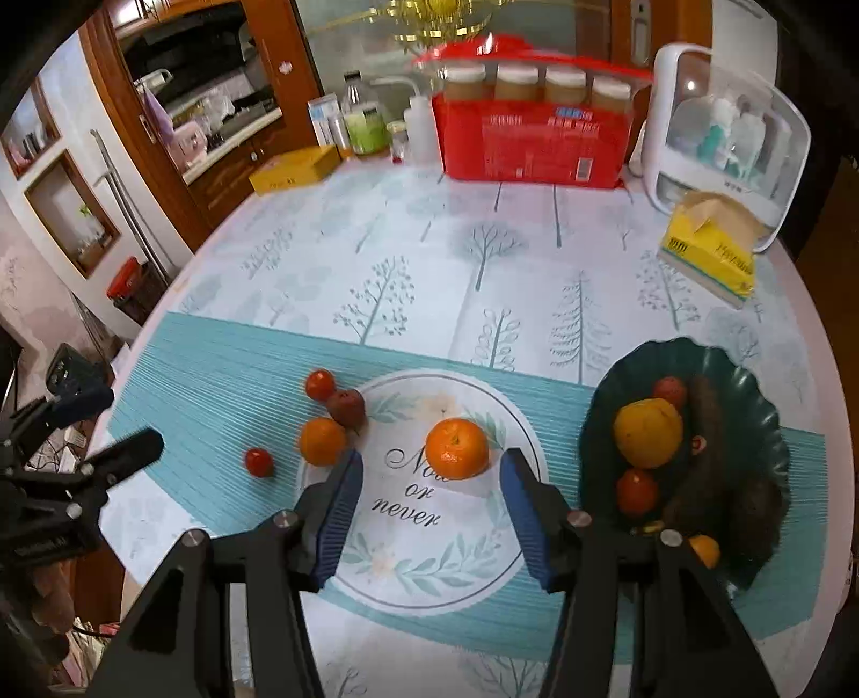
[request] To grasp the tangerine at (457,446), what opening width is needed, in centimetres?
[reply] The tangerine at (457,446) measures 4.4 cm across.
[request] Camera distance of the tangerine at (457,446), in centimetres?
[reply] The range from the camera to the tangerine at (457,446) is 21.6 cm.
